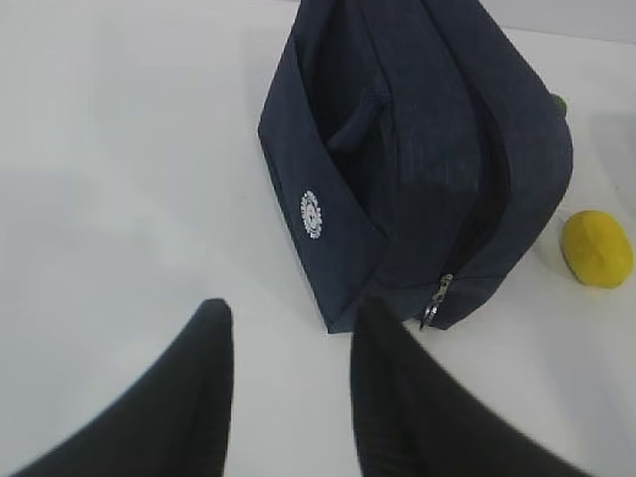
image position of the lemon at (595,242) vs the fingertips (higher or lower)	higher
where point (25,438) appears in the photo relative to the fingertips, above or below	below
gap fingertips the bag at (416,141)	19.1 centimeters
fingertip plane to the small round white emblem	26.4 centimeters
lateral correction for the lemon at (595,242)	right
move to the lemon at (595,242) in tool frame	right by 22.5 centimeters, down by 12.3 centimeters, forward by 30.4 centimeters
